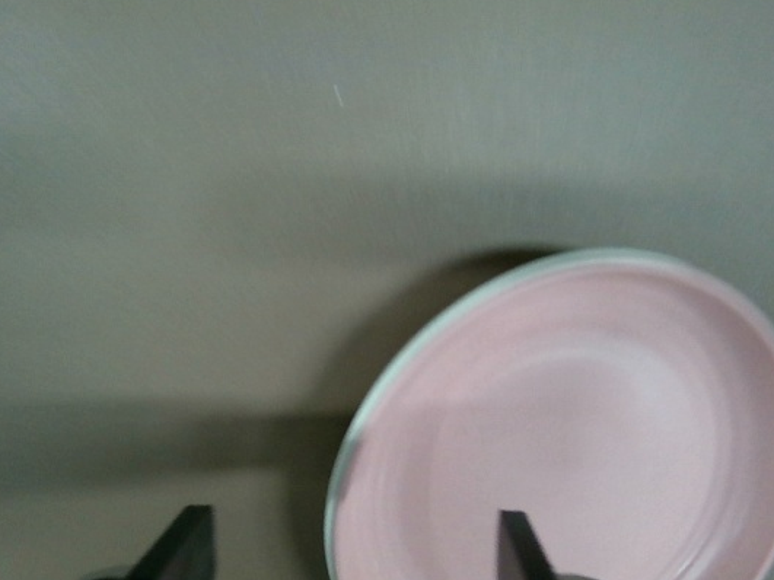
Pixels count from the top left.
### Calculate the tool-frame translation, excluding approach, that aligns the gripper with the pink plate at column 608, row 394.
It's 9.8 centimetres to the right and 3.3 centimetres up.

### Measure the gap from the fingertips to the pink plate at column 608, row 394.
12.2 centimetres in a straight line.

